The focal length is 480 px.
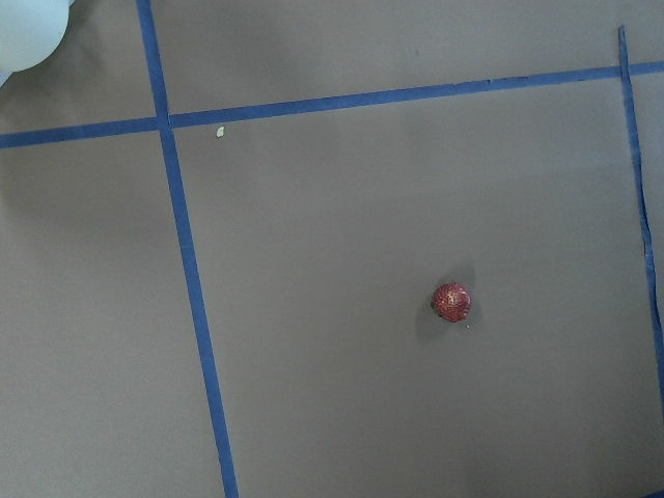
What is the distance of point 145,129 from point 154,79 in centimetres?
3.7

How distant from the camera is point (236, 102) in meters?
0.36

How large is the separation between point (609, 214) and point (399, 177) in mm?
199

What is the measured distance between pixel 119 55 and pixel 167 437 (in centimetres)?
28.3

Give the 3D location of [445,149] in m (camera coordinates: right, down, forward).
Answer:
(0.093, -0.084, 0.398)

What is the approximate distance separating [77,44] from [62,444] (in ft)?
0.94

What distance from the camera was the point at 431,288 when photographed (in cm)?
40.0

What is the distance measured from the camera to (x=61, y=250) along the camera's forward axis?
343 millimetres

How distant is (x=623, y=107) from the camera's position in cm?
43.1

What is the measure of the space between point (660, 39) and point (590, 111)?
101mm

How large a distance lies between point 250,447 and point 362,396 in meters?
0.10

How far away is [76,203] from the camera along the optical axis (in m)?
0.34

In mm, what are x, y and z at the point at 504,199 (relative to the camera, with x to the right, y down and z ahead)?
(146, -44, 411)

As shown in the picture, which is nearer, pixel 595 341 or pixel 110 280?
pixel 110 280

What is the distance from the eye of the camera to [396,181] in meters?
0.39

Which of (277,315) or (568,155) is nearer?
(277,315)

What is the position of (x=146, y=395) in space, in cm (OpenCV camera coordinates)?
(-13.8, 10.7, 35.8)

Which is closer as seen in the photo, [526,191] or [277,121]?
[277,121]

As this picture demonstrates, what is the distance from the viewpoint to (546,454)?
1.398ft

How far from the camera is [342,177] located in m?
0.38

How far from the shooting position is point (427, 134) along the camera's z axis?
1.296 feet
